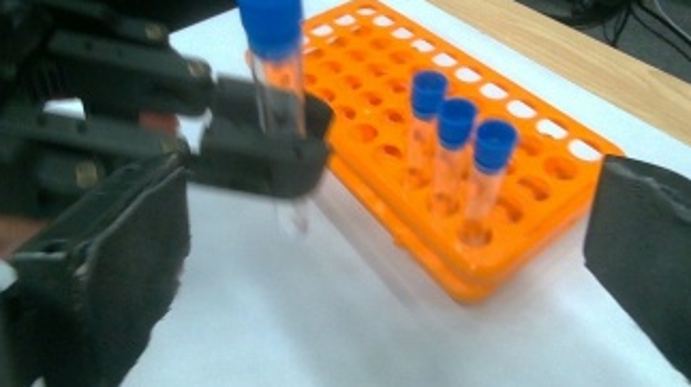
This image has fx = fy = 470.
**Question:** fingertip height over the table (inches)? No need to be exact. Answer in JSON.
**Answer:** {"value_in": 6}

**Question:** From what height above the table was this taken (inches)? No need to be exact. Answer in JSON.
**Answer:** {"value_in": 10}

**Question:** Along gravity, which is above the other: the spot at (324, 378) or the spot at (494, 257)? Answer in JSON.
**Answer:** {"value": "spot at (494, 257)"}

